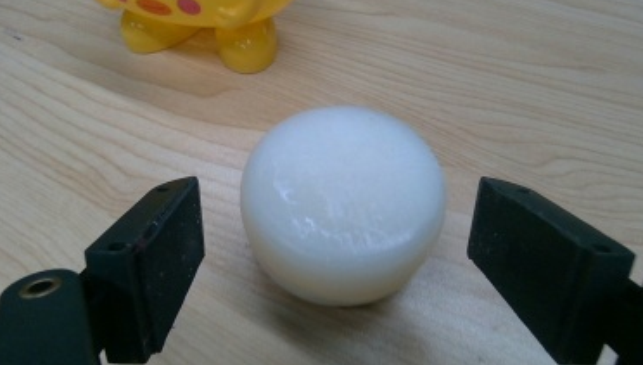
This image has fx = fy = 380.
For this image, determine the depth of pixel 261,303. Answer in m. 0.129
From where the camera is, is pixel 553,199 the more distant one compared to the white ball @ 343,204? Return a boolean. True
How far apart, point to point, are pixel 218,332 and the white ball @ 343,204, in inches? 2.4
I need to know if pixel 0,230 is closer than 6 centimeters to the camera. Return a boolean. False
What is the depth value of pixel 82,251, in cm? 13.8
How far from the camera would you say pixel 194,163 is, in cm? 16.2
